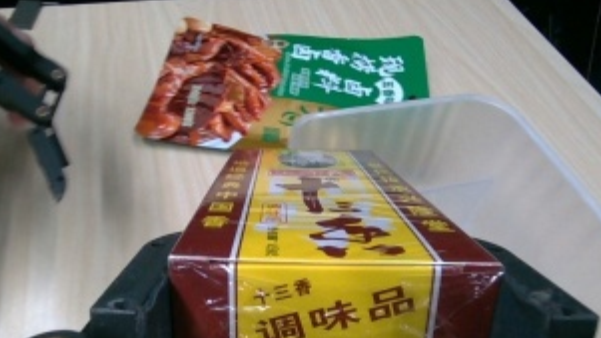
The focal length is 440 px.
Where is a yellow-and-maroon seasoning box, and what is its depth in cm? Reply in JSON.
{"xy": [328, 275], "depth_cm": 7.7}
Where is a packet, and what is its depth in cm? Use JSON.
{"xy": [244, 81], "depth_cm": 36.0}
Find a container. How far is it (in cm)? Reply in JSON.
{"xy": [458, 145], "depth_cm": 26.1}
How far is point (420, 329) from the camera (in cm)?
8.1
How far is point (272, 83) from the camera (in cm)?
36.1
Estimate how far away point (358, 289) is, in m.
0.078
